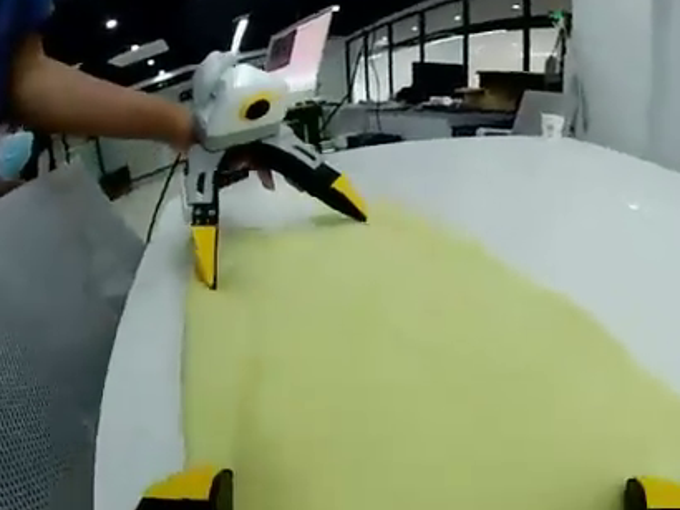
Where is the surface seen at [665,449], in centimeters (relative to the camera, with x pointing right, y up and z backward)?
(12.7, -7.3, -7.7)

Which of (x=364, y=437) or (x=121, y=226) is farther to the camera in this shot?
(x=121, y=226)

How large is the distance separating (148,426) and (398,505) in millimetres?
131

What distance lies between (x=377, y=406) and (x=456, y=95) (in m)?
2.681

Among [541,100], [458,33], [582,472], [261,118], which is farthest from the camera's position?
[458,33]

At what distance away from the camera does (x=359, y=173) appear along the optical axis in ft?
1.787

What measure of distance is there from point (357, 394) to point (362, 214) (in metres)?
0.211

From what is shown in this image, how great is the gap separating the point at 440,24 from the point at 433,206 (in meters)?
4.911

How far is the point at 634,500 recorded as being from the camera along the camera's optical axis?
5.7 centimetres

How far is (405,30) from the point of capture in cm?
455.0

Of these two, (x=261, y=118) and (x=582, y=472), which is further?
(x=261, y=118)

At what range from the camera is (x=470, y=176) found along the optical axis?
1.540ft

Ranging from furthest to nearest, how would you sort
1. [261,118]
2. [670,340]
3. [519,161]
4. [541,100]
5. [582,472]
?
[541,100] → [519,161] → [261,118] → [670,340] → [582,472]

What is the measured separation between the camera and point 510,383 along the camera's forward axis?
131 mm

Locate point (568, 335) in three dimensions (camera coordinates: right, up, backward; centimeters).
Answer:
(11.8, -3.9, -15.1)

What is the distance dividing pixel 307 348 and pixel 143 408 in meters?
0.100

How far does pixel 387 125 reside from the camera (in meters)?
2.749

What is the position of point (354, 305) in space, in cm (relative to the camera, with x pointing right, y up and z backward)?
(0.8, -3.0, -20.4)

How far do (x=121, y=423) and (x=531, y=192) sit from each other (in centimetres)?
46.0

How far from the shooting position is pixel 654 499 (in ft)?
0.159

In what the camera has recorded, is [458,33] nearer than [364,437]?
No

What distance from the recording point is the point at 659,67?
1.372 m

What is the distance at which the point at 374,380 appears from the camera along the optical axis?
0.149m
